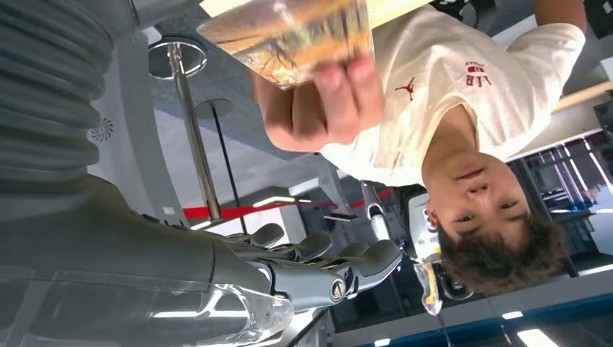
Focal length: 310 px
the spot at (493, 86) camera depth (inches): 23.3
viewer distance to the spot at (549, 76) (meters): 0.628
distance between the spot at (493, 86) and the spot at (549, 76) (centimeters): 14.3
